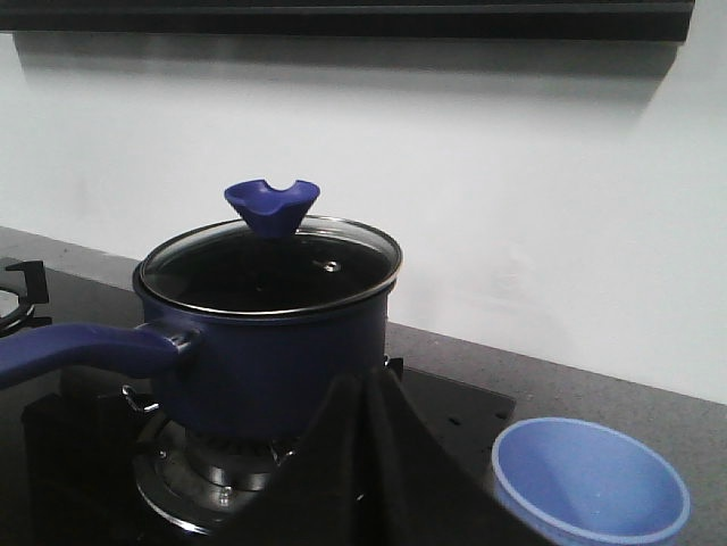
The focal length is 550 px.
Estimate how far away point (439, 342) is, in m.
0.604
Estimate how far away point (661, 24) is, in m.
0.387
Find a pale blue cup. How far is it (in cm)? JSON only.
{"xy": [591, 495], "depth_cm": 30.4}
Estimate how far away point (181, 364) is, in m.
0.294
